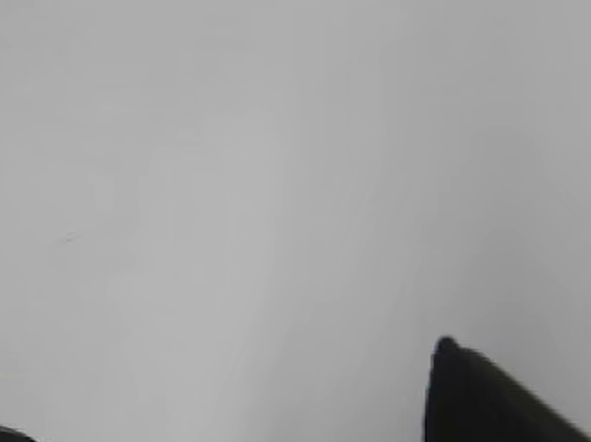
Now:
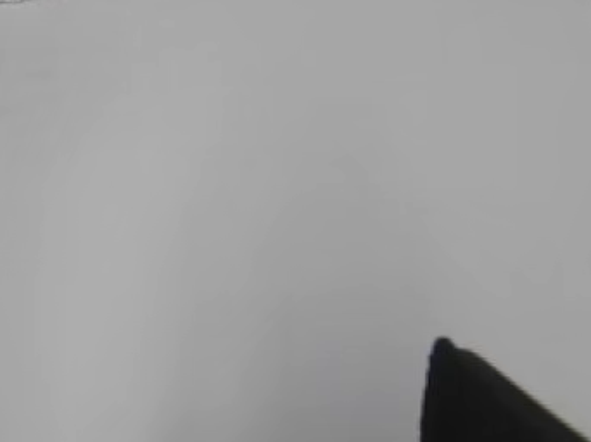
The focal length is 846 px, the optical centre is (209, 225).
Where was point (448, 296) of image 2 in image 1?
[579, 285]
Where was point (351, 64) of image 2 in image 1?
[503, 40]
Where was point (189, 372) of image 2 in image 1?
[326, 341]
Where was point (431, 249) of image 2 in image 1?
[566, 238]
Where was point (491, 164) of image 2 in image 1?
out of view
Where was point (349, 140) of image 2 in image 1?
[494, 122]
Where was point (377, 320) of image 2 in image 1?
[506, 305]
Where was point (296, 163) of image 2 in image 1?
[439, 143]
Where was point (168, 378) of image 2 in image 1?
[307, 346]
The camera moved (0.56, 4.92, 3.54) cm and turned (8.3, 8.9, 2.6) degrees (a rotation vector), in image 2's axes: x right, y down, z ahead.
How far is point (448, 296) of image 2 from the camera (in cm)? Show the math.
Match in image 1: (579, 285)
Lens distortion: small
With the camera's turn undone = (579, 285) rotated by (-8.3, -8.9, -2.6) degrees = (441, 390)
Disparity in y = 390 - 296 = 94 px
Pixels from centre = 390 - 225 = 165 px
Depth = (focal length × move down - pixels from centre × move ahead) / disparity = (846 × 4.92 - 165 × 3.54) / 94 = (4162.32 - 584.1) / 94 = 3578.22 / 94 = 38.1 cm
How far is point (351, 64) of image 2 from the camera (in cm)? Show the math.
Match in image 1: (503, 40)
Lens distortion: small
With the camera's turn undone = (503, 40) rotated by (-8.3, -8.9, -2.6) degrees = (352, 161)
Disparity in y = 161 - 64 = 97 px
Pixels from centre = 161 - 225 = -64 px
Depth = (focal length × move down - pixels from centre × move ahead) / disparity = (846 × 4.92 - (-64) × 3.54) / 97 = (4162.32 - (-226.56)) / 97 = 4388.88 / 97 = 45.2 cm
